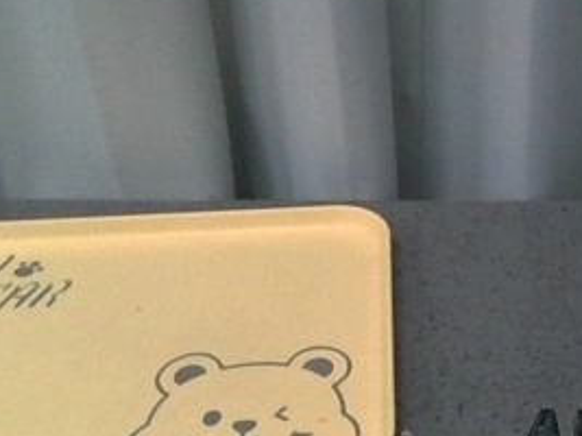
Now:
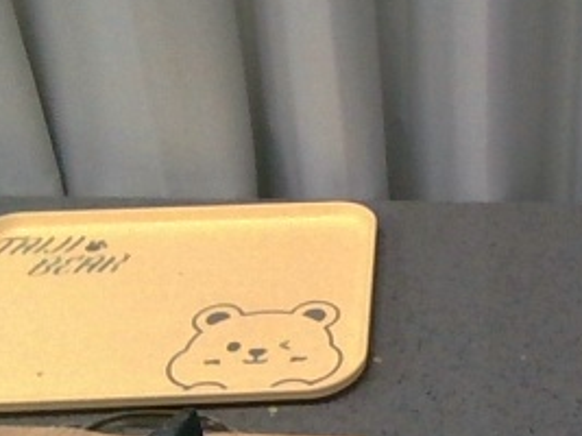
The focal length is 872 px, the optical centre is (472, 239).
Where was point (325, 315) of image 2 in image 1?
[333, 367]
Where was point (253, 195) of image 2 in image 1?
[230, 195]
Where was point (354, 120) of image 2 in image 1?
[356, 103]
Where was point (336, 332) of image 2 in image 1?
[349, 393]
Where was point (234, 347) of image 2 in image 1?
[212, 419]
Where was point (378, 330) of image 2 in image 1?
[404, 388]
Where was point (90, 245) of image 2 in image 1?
[20, 268]
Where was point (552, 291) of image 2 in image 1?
out of view
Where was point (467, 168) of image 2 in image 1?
[498, 162]
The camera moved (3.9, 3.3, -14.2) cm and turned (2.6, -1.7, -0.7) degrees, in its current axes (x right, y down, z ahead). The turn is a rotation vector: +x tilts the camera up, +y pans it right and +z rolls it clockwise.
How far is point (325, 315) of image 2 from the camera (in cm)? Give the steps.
Match in image 1: (333, 367)
Lens distortion: small
Without the rotation = (333, 367) rotated by (-2.6, 1.7, 0.7) degrees = (357, 406)
Disparity in y = 406 - 315 = 91 px
Pixels from centre = 406 - 239 = 167 px
Depth = (focal length * move down - pixels from centre * move ahead) / disparity = (872 * 3.3 - 167 * (-14.2)) / 91 = (2877.6 - (-2371.4)) / 91 = 5249 / 91 = 57.7 cm
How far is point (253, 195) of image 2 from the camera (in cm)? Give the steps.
Match in image 1: (230, 195)
Lens distortion: small
Without the rotation = (230, 195) rotated by (-2.6, 1.7, 0.7) degrees = (258, 232)
Disparity in y = 232 - 195 = 37 px
Pixels from centre = 232 - 239 = -7 px
Depth = (focal length * move down - pixels from centre * move ahead) / disparity = (872 * 3.3 - (-7) * (-14.2)) / 37 = (2877.6 - 99.4) / 37 = 2778.2 / 37 = 75.1 cm
